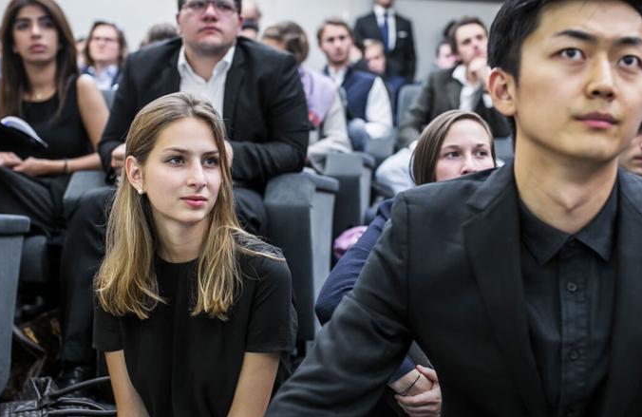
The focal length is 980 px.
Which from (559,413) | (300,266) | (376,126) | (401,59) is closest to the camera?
(559,413)

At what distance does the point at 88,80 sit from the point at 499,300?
7.87ft

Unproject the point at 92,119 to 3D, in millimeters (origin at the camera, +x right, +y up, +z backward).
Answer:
(-759, 297, -3245)

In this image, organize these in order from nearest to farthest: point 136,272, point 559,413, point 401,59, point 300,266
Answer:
1. point 559,413
2. point 136,272
3. point 300,266
4. point 401,59

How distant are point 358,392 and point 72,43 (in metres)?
2.47

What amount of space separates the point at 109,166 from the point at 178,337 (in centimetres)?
116

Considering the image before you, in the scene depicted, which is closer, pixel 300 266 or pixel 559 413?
pixel 559 413

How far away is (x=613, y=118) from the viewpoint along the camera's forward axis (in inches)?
43.5

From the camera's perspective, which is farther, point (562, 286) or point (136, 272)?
point (136, 272)

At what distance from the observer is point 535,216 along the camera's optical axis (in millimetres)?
1199

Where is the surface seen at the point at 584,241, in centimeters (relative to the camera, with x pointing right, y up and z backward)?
(32, -4, -118)

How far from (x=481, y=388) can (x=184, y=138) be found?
0.97 m

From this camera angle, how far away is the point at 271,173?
113 inches

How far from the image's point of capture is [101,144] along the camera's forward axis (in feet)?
9.73

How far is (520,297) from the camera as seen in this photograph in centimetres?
115

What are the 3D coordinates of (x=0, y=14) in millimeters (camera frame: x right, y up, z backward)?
(-2539, 1535, -7730)

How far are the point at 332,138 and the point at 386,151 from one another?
2.25 ft

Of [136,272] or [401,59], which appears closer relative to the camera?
[136,272]

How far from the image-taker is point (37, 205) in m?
2.97

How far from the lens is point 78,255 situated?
271 cm

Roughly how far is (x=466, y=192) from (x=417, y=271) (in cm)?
12

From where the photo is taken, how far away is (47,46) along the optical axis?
3.31 m

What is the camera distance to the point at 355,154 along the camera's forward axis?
3670mm
